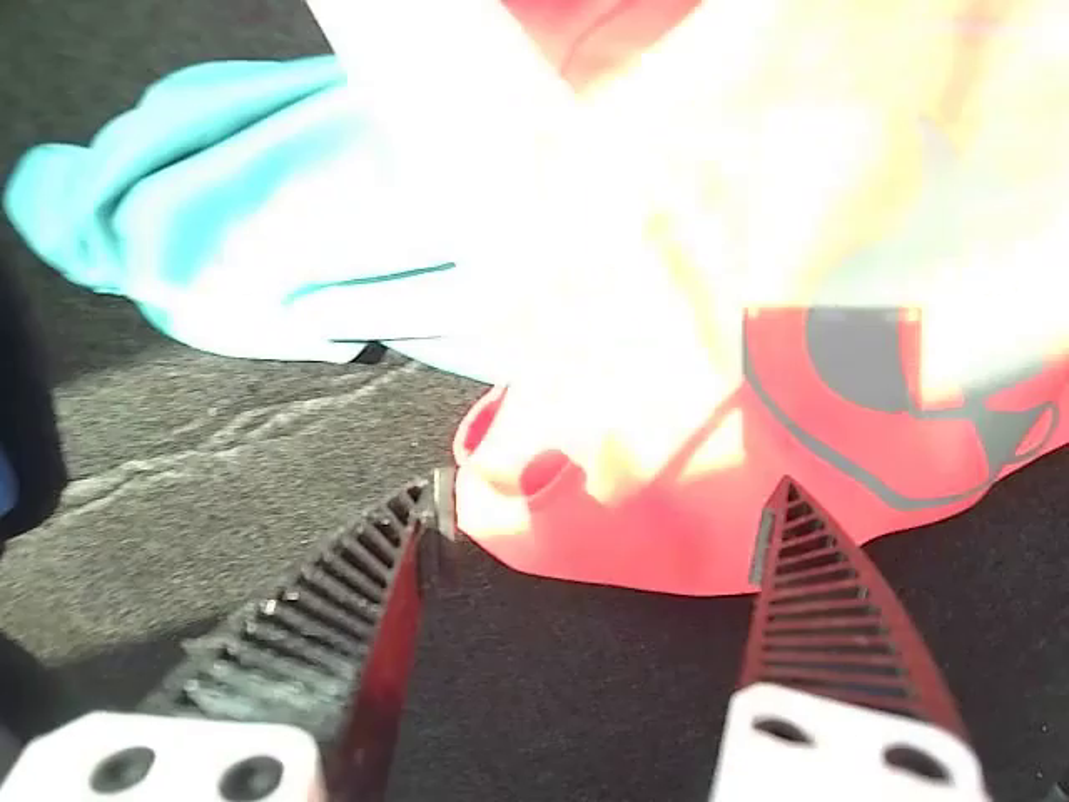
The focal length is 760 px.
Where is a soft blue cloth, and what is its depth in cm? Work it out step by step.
Pixel: (243, 204)
Opposite edges: (243, 357), (271, 62)
Span in pixels = √((271 − 243)² + (357 − 62)²) = 296 px
True span ≈ 7.7 cm
Distance from the camera = focal length × true span ÷ span in pixels = 760 × 7.7 ÷ 296 = 19.8 cm
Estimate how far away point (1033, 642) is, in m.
0.234
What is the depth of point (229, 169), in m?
0.196
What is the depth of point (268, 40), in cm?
18.8
